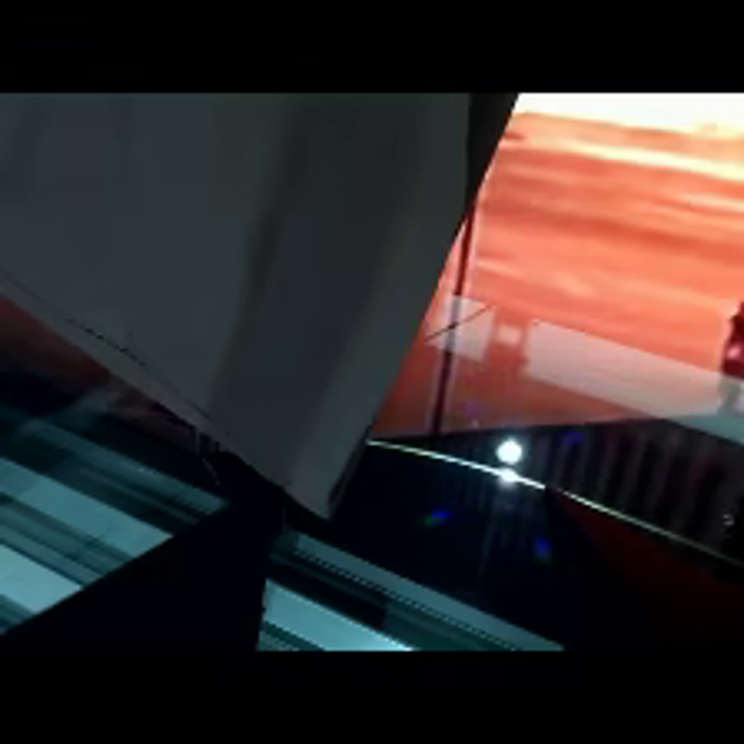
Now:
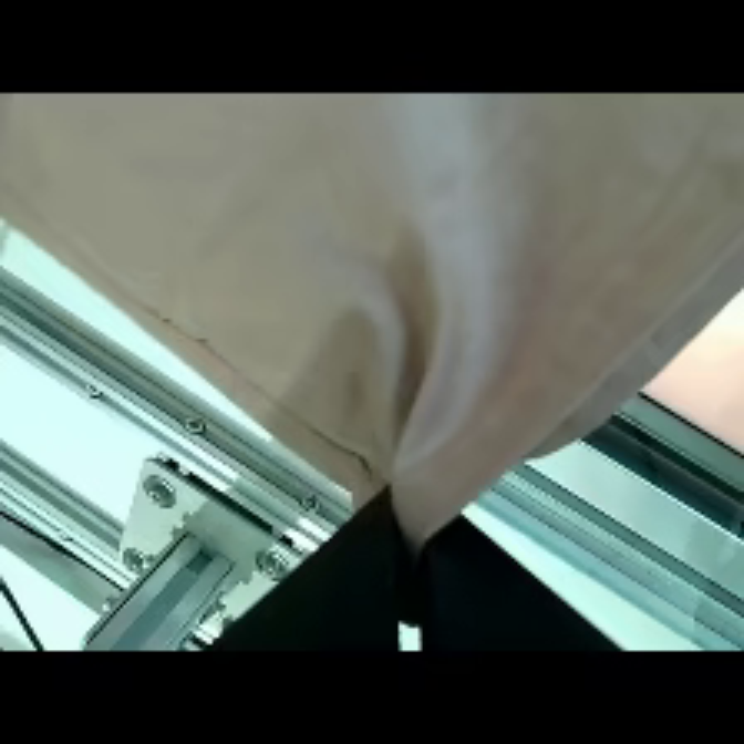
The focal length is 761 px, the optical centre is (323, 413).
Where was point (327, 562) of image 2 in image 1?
on the gripper
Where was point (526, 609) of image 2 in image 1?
on the gripper
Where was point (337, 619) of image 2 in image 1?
on the gripper
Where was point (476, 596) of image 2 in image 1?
on the gripper
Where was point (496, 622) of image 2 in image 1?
on the gripper
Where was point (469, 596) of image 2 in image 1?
on the gripper
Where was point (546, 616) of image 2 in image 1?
on the gripper
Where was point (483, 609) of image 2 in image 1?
on the gripper
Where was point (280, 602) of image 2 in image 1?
on the gripper
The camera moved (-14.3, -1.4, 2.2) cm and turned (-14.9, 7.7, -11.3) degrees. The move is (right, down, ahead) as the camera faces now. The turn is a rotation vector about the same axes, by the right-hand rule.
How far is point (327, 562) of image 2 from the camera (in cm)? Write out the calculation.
Same point in image 1: it moves with the camera, so can't triangulate
Depth ≈ 12.7 cm
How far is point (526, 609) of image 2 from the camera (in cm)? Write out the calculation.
Same point in image 1: it moves with the camera, so can't triangulate
Depth ≈ 10.9 cm
